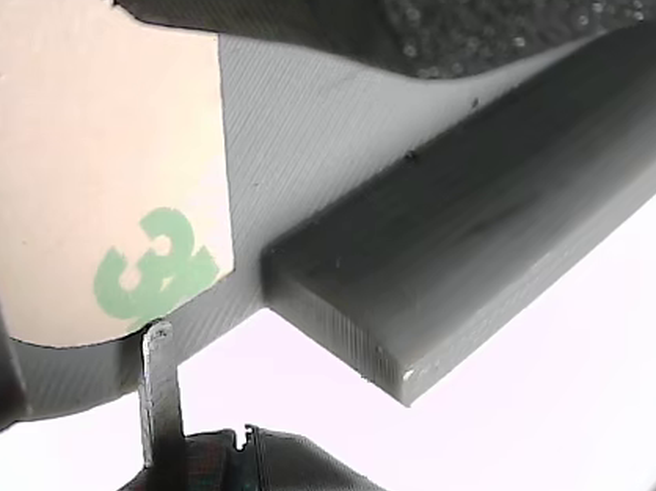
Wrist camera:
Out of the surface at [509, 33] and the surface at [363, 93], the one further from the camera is the surface at [363, 93].
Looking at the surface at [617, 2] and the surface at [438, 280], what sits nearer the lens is the surface at [617, 2].
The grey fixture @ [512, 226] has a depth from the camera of 0.122 m.
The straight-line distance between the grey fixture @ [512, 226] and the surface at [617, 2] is 0.061 m.
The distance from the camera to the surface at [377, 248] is 0.118 m.
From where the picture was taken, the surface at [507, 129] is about 0.134 m away.
